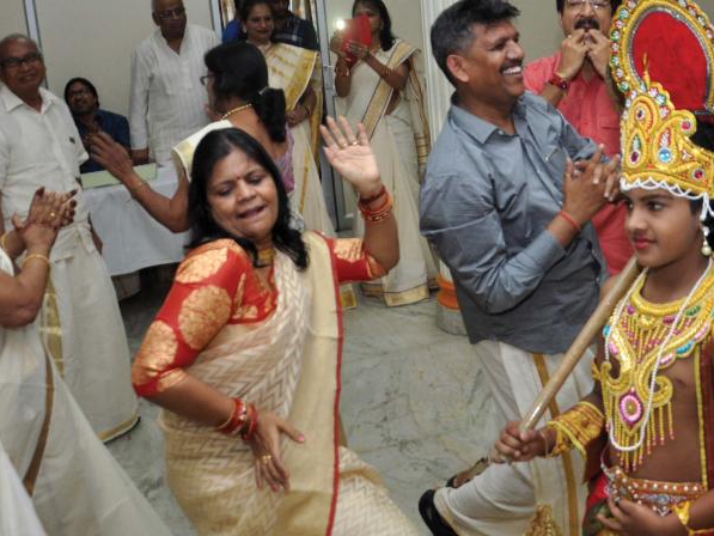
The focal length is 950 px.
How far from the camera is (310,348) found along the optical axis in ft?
7.21

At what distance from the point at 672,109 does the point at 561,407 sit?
39.7 inches

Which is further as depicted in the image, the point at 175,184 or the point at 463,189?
the point at 175,184

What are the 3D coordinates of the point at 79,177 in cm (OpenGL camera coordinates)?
(-120, 39, -412)

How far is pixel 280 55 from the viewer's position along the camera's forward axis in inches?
197

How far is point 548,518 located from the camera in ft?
8.27

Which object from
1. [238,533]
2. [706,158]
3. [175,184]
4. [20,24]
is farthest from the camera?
[20,24]

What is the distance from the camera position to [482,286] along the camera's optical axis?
2.34 meters

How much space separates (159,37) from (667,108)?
4.51 meters

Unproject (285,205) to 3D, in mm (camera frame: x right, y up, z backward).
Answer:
(-171, 150, -2274)

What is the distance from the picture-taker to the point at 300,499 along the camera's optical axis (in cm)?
210

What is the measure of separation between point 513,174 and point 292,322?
70 cm

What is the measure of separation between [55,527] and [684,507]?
5.87ft

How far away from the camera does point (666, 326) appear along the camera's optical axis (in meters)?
1.79

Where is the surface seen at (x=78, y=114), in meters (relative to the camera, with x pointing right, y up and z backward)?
(-1.78, 0.98, -6.09)

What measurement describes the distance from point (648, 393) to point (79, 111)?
5.02m

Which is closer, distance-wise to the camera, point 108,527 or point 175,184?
point 108,527

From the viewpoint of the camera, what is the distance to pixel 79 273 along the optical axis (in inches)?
156

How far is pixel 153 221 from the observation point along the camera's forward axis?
5.17 m

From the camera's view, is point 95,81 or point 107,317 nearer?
point 107,317

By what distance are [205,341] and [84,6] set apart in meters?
5.17

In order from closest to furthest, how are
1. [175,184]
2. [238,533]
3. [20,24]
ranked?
[238,533], [175,184], [20,24]

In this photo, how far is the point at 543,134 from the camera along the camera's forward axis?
2531 millimetres
